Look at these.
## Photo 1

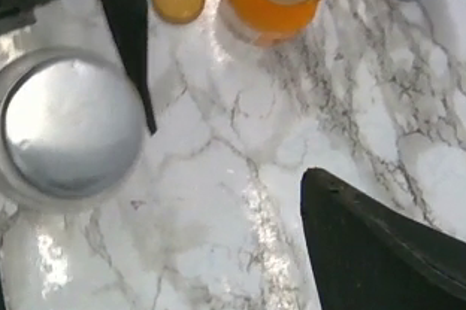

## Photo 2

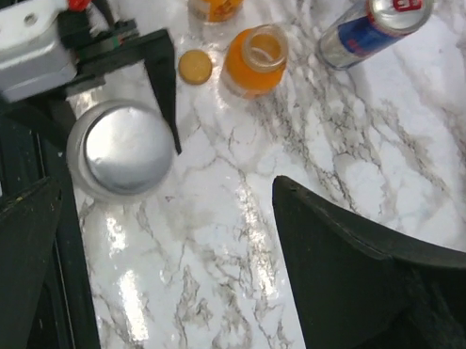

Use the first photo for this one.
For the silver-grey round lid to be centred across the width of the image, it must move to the right.
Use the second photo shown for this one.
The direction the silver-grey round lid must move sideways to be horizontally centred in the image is right.
